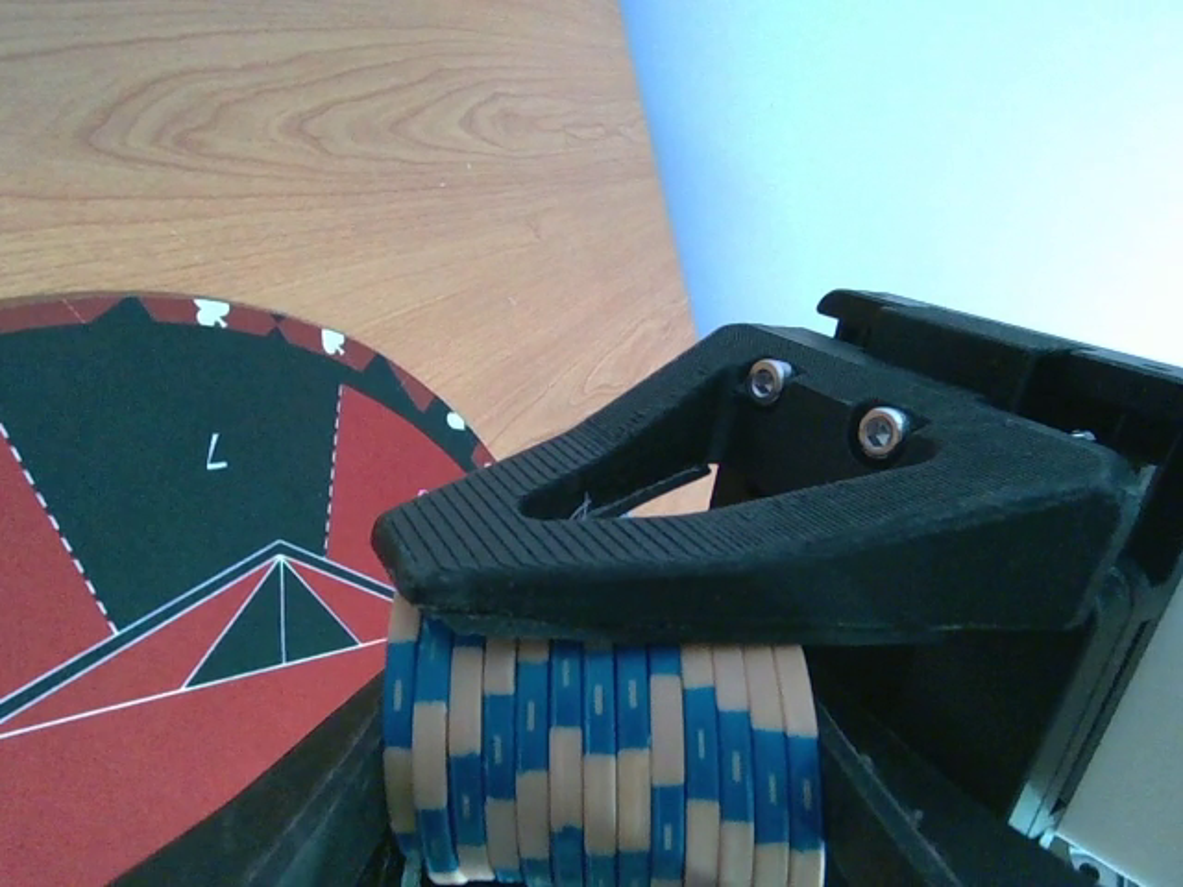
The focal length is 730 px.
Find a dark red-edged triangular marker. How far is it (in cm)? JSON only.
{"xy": [154, 666], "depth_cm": 23.8}
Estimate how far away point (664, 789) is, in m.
0.070
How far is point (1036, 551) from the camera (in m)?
0.077
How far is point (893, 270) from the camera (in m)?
0.746
